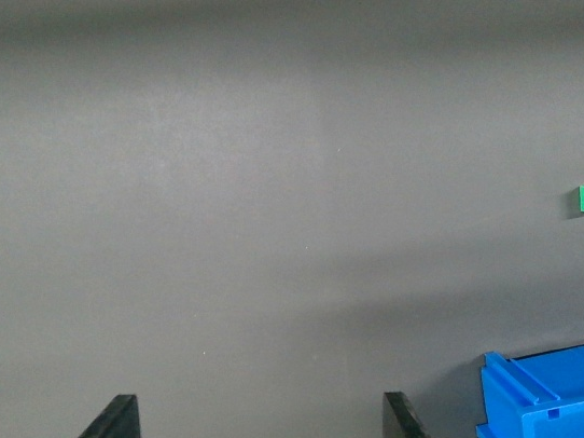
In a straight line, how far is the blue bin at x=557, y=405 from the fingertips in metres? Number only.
0.443
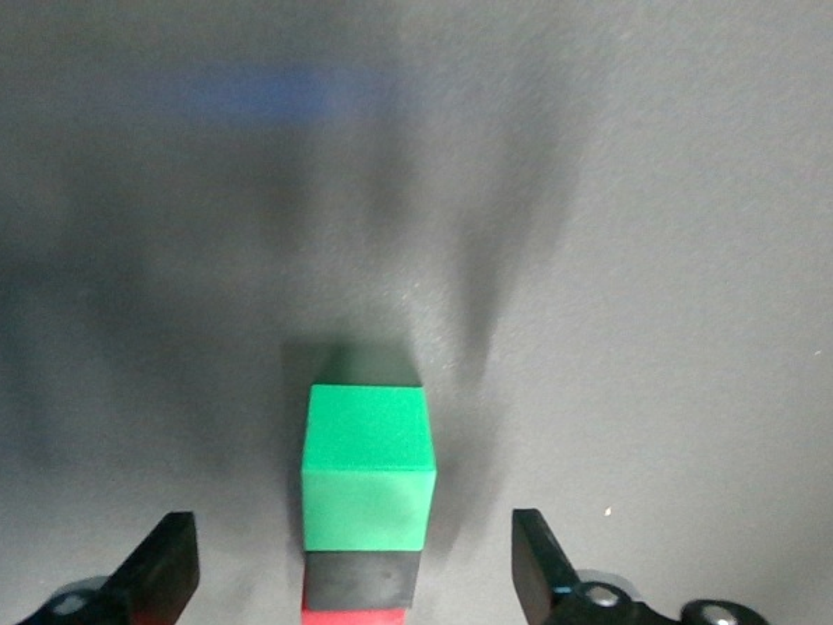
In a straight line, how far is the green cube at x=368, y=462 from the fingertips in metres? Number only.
0.045
